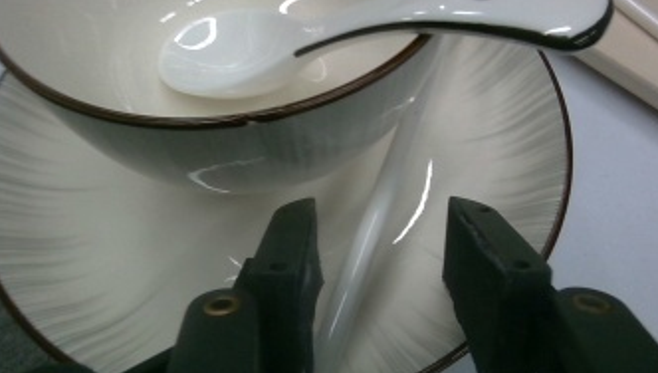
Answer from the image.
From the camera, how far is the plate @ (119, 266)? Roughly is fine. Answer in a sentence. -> From the look of it, the plate @ (119, 266) is 14 cm from the camera.
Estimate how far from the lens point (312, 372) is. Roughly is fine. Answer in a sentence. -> The depth of point (312, 372) is 8 cm.
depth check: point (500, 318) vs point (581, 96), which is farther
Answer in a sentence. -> Measured from the camera, the farther of point (500, 318) and point (581, 96) is point (581, 96).
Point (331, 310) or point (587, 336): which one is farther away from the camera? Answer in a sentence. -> Out of point (331, 310) and point (587, 336), the one further from the camera is point (331, 310).
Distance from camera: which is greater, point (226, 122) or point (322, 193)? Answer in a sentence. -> Comparing how far point (226, 122) and point (322, 193) are from the camera, the farther is point (322, 193).
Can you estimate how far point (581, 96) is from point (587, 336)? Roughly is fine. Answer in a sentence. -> Going straight from point (587, 336) to point (581, 96) covers 15 cm.
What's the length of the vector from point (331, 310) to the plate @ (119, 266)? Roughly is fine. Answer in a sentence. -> The vector from point (331, 310) to the plate @ (119, 266) has a length of 7 cm.
